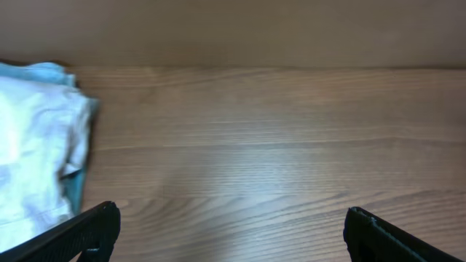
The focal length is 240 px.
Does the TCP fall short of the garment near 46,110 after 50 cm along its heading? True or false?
false
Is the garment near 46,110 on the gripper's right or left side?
left
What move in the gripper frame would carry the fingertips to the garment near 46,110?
left: 26.2 cm, down: 4.5 cm, forward: 23.6 cm
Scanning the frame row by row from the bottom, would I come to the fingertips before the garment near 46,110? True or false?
true
